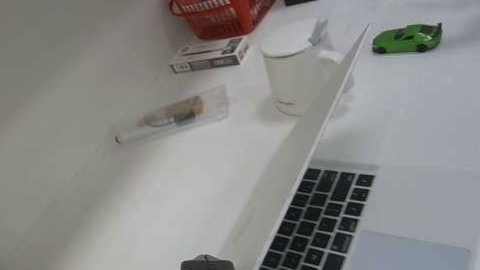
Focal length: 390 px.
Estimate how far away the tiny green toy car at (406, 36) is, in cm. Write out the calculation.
Physical span ≈ 3.3 cm
Endpoints: (406, 26), (407, 51)
Span in pixels = √((407 - 406)² + (51 - 26)²) = 25 px
Depth = focal length × physical span / span in pixels = 390 × 3.3 / 25 = 51.5 cm
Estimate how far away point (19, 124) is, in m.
0.579
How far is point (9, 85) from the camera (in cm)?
56.2
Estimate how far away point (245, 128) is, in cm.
56.2
